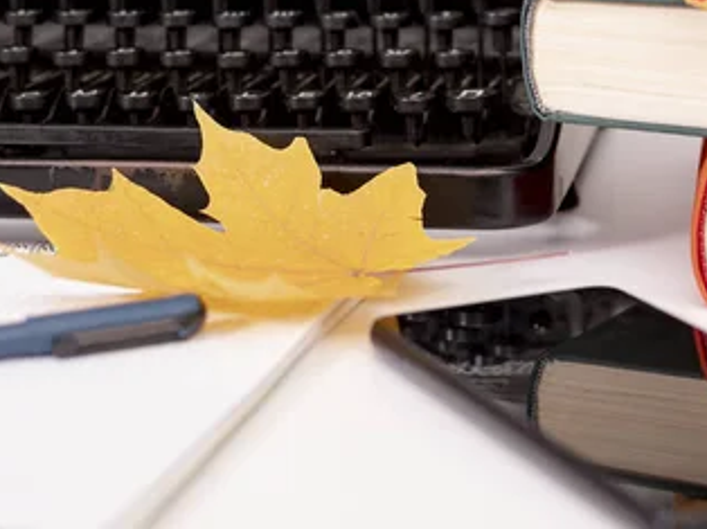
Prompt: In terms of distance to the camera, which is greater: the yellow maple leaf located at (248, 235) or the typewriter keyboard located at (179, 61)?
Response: The typewriter keyboard.

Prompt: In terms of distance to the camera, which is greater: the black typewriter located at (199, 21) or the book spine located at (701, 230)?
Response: The black typewriter.

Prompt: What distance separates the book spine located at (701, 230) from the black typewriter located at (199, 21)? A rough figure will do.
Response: 26 cm.

